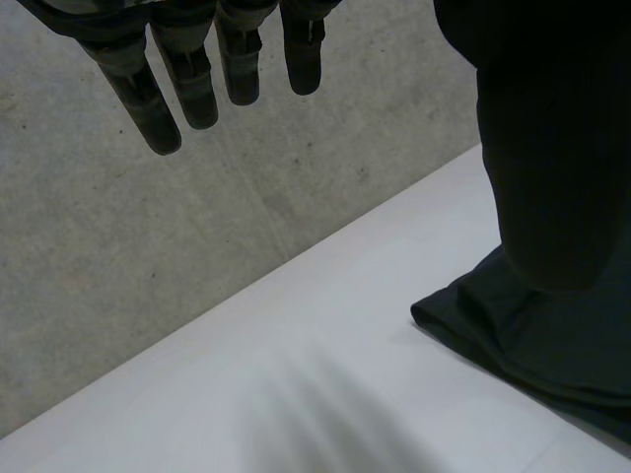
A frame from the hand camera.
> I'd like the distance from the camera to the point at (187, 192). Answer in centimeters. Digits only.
63.5
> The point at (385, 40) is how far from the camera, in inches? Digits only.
29.4
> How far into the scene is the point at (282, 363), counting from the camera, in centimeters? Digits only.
40.4
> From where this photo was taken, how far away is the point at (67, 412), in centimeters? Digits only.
54.7
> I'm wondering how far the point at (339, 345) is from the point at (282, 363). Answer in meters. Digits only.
0.066
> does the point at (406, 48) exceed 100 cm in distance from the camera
No.
